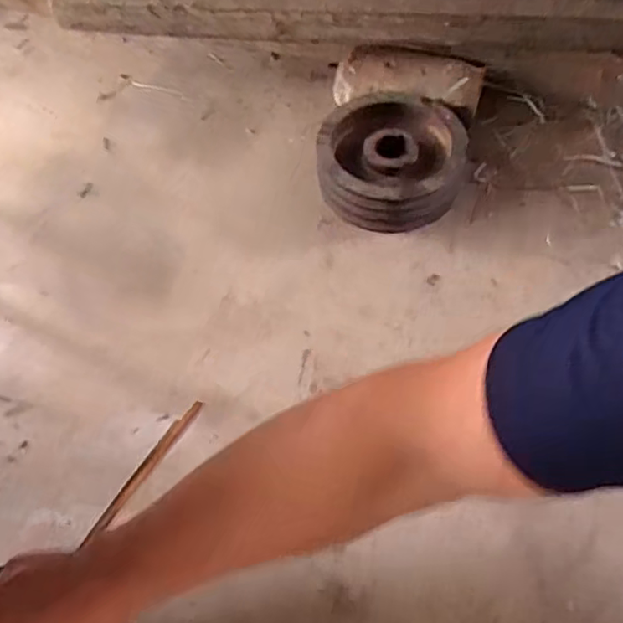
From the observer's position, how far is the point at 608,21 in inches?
31.65

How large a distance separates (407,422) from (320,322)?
41.7 cm

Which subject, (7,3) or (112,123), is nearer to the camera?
(112,123)

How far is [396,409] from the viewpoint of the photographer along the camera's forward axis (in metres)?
0.325

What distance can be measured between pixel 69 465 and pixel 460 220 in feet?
1.789

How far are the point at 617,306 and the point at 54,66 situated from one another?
3.276ft

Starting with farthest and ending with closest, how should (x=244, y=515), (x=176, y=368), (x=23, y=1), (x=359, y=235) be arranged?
(x=23, y=1)
(x=359, y=235)
(x=176, y=368)
(x=244, y=515)

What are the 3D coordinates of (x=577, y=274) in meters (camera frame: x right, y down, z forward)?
(0.321, -0.045, 0.744)

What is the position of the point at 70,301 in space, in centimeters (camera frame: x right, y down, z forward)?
(-29.8, -1.3, 76.4)

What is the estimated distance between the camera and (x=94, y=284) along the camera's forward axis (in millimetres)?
775

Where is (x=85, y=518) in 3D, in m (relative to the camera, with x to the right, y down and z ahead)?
(-0.229, 0.211, 0.626)

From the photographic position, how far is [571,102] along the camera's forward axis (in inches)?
34.11

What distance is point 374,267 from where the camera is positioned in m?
0.775

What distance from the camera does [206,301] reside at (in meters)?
0.749

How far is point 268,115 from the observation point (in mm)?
913

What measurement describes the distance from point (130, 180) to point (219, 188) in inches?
5.01

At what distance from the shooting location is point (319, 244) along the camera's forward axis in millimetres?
793

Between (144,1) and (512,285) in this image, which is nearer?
(512,285)

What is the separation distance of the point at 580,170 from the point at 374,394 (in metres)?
0.617

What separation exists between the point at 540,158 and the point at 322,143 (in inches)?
11.76

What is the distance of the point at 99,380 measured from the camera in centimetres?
70.4

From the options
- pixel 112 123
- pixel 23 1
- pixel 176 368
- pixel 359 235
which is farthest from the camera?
pixel 23 1

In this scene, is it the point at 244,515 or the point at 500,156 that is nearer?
the point at 244,515
